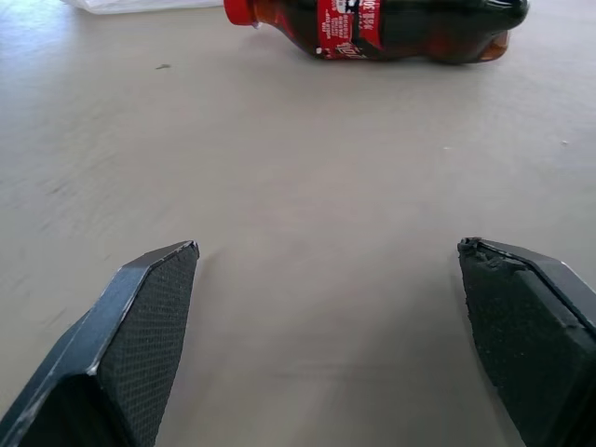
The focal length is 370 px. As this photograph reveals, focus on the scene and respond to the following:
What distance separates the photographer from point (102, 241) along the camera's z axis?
12.3 cm

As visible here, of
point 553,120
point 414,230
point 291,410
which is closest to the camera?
point 291,410

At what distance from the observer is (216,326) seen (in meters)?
0.098

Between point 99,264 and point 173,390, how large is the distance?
51mm

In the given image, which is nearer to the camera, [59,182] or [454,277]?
[454,277]

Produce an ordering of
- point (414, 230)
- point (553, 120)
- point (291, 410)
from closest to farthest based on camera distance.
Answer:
point (291, 410)
point (414, 230)
point (553, 120)

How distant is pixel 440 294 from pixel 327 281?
3.2 cm

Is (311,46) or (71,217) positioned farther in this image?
(311,46)

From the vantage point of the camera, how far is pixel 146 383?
0.067m

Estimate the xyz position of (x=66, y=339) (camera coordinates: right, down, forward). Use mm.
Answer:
(-38, 19, 61)

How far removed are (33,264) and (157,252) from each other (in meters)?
0.060

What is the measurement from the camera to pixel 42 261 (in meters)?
0.117

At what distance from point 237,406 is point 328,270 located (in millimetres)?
44

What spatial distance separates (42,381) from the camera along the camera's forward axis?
0.183ft

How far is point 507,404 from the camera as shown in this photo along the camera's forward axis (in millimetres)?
74

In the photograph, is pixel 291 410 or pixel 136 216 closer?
pixel 291 410

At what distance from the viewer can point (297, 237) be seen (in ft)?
0.390

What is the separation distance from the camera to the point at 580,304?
62mm

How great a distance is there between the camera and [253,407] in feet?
0.276

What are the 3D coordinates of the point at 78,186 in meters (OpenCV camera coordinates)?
(-0.084, -0.014, 0.143)

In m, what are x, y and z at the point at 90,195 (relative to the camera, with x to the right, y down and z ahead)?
(-0.077, -0.011, 0.140)

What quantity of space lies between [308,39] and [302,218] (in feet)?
0.417

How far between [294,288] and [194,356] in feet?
0.106
